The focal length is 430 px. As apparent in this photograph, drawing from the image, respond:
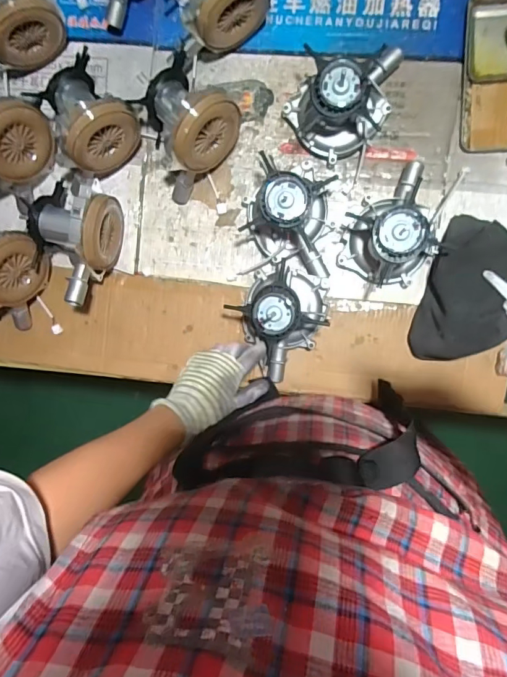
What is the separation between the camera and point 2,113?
53.8cm

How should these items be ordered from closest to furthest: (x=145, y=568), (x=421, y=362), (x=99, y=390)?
(x=145, y=568) → (x=421, y=362) → (x=99, y=390)

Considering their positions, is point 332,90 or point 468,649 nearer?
point 468,649

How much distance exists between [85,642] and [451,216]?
1.987 ft

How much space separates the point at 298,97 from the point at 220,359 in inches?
14.31

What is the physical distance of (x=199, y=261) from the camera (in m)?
0.632

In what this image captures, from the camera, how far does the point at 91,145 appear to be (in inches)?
21.57

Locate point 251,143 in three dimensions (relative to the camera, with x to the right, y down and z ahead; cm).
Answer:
(-0.3, -27.4, 60.8)

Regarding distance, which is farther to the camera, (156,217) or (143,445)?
(156,217)

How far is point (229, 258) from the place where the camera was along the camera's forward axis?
0.626m

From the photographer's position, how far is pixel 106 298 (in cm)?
64.5

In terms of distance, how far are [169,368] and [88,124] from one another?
337 millimetres

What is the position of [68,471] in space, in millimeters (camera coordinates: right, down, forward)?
(-166, 120, 389)

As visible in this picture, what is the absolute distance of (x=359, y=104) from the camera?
505 mm

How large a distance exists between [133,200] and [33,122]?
0.154 m

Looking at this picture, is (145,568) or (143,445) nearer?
(145,568)

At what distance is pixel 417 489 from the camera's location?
0.327 metres

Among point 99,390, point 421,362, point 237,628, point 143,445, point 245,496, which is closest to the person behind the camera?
point 237,628

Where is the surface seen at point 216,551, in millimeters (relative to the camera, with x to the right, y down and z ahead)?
(-16, 92, 186)

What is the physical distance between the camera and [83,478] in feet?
1.296

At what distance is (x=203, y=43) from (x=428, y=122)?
1.028 ft

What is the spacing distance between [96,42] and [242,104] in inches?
9.39

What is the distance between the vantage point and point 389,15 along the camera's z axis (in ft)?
1.884
